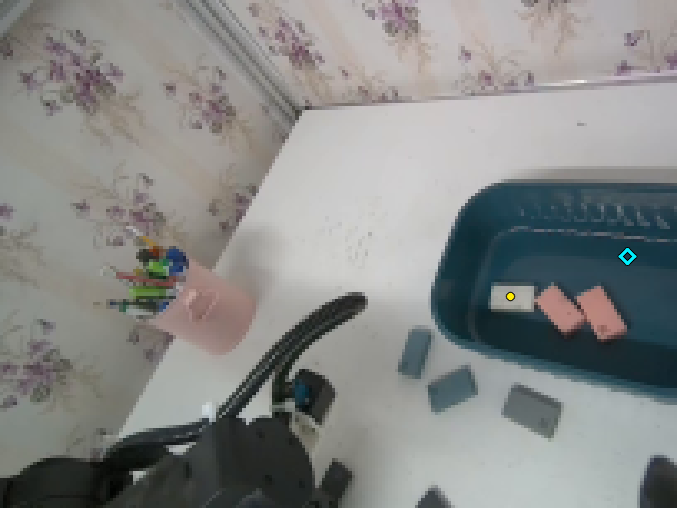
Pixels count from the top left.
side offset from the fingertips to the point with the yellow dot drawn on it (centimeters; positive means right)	10
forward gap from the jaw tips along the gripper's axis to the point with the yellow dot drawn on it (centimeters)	31
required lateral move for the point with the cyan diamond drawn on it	right
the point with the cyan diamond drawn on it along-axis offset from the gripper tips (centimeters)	31
